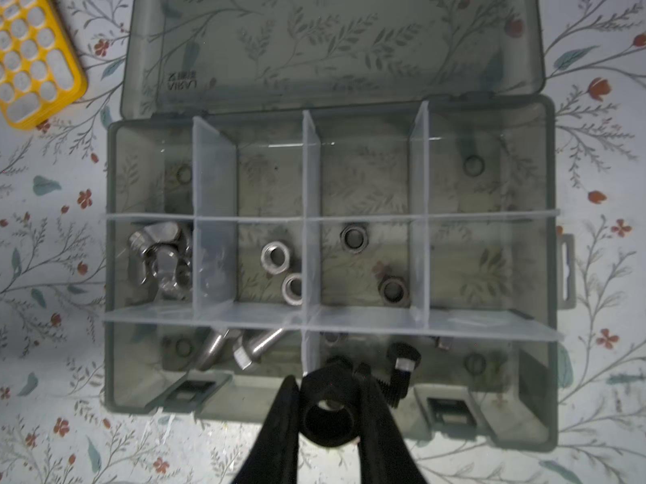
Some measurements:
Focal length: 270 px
**Question:** From the camera, how far is the black nut at pixel x=328, y=419? Give it in cm. Answer in JSON.
**Answer:** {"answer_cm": 8.6}

**Question:** Please report the distance between the lens and the spot at pixel x=363, y=142. Give it in cm. Answer in JSON.
**Answer:** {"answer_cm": 21.8}

**Question:** What's the as-the-crow-flies distance from the spot at pixel x=283, y=153 to the black nut at pixel x=328, y=419? Give it in cm. Answer in JSON.
**Answer:** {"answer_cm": 19.0}

**Question:** What's the distance to the spot at pixel x=264, y=278 from the camera position? Give it in cm. Answer in JSON.
**Answer:** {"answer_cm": 23.2}

**Question:** So how far is the spot at pixel x=181, y=290 from the spot at pixel x=609, y=113? Give it in cm. Answer in JSON.
**Answer:** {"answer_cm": 33.7}

**Question:** Depth reading at the spot at pixel x=608, y=390? Give it in cm. Answer in JSON.
**Answer:** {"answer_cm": 19.3}

